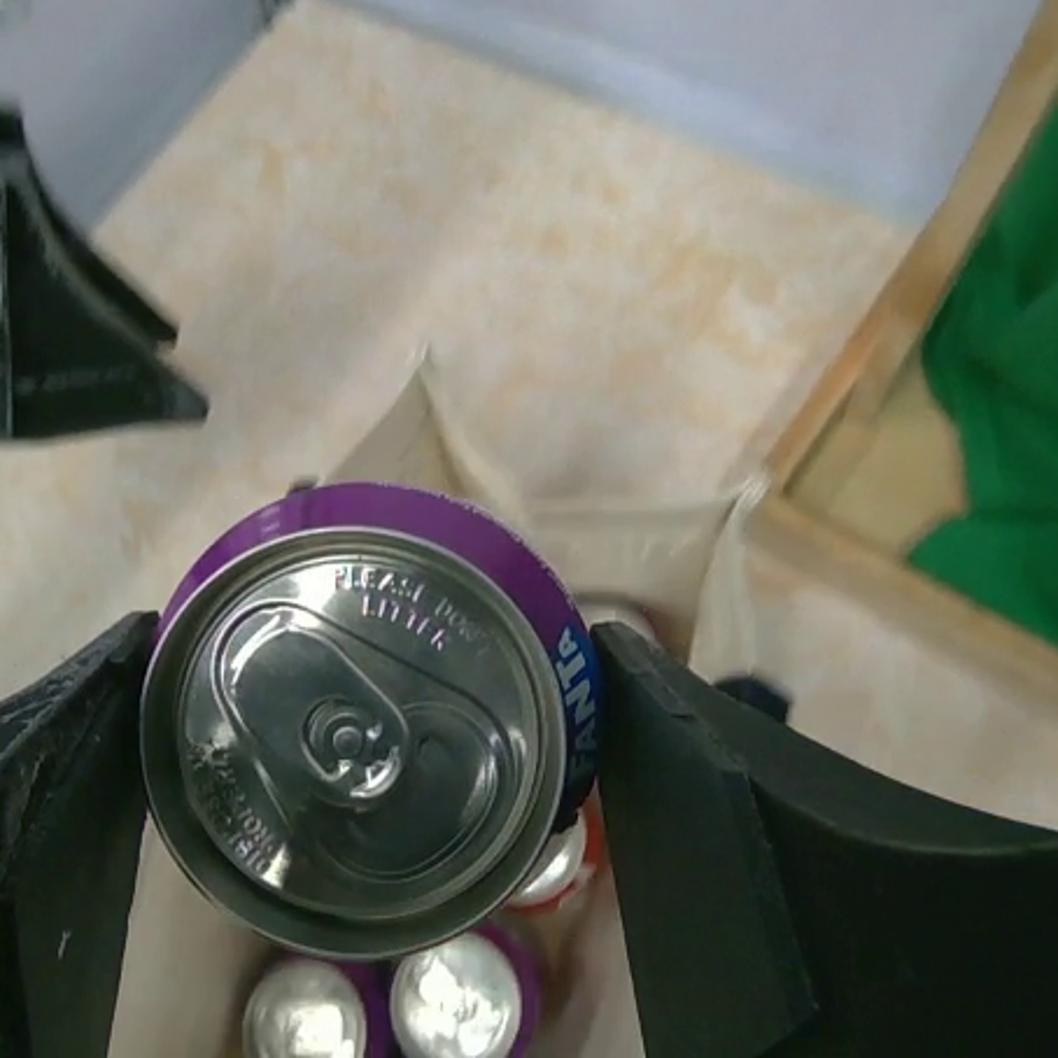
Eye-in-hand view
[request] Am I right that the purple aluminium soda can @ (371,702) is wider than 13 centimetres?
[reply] no
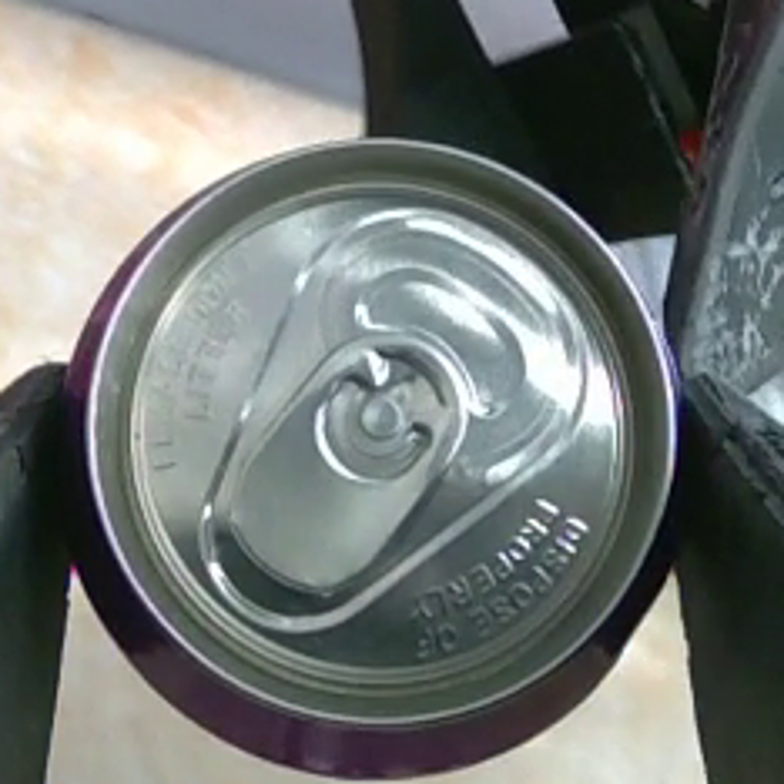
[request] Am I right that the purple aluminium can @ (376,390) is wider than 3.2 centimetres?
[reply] yes
